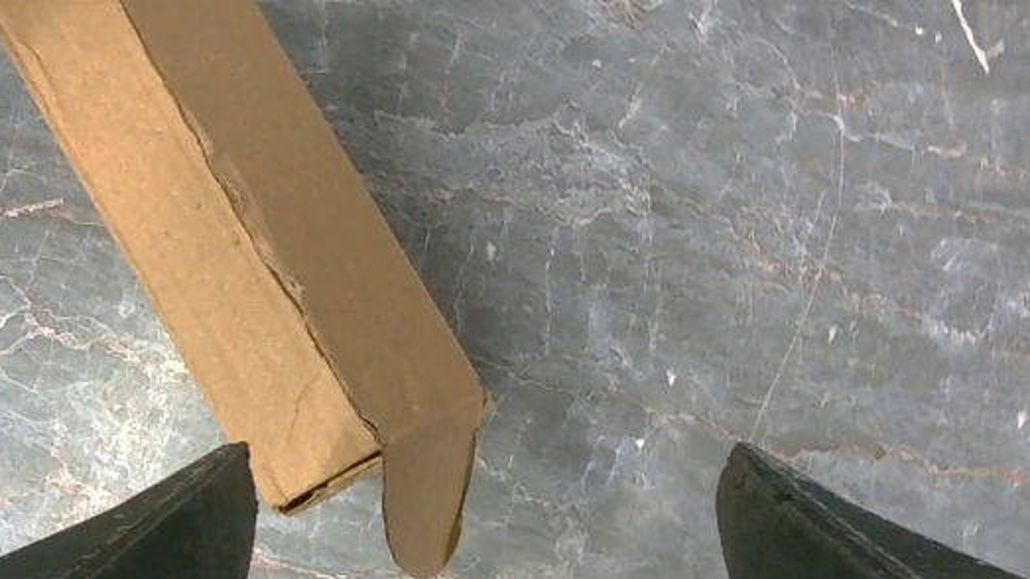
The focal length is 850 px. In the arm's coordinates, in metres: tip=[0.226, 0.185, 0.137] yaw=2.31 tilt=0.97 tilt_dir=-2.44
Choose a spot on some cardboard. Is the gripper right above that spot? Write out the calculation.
Cardboard: pixel (316, 341)
Going straight down, the gripper lands at: (467, 449)
Gap right in the picture ~ -0.034 m
Gap up in the picture ~ 0.025 m
Picture right, in the arm's axes = (cos(yaw), sin(yaw)) = (cos(2.31), sin(2.31)) = (-0.674, 0.739)
Picture up, in the arm's axes = (-sin(yaw), cos(yaw)) = (-0.739, -0.674)
Move = gap right * picture right + gap up * picture up = -0.034 * (-0.674, 0.739) + 0.025 * (-0.739, -0.674) = (0.004, -0.042) m
Goal = tip + move = (0.226, 0.185) + (0.004, -0.042) = (0.230, 0.143) m
Length of the move = sqrt(0.004**2 + (-0.042)**2) = 0.042 m
Lined up (within 0.02 m)? 0.042 >= 0.02, so no
